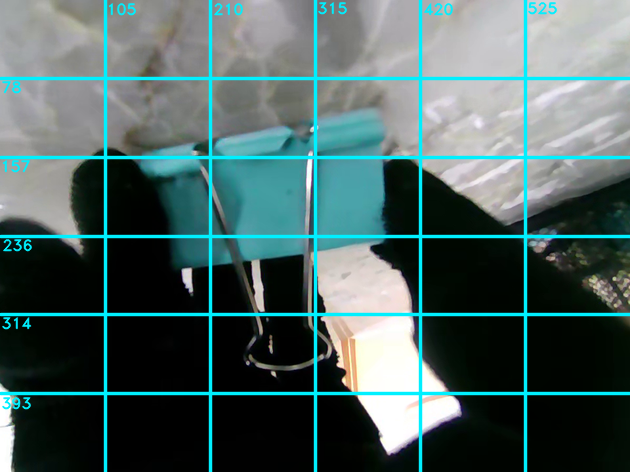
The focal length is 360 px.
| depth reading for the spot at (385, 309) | 409 millimetres. |
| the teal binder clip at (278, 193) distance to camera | 78 millimetres. |
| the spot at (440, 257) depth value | 71 millimetres. |
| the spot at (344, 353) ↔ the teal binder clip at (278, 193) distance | 550 millimetres. |
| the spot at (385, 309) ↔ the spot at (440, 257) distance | 352 millimetres. |
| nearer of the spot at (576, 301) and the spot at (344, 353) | The spot at (576, 301). |
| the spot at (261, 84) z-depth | 72 millimetres. |
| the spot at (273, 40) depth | 64 millimetres. |
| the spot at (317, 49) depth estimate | 70 millimetres. |
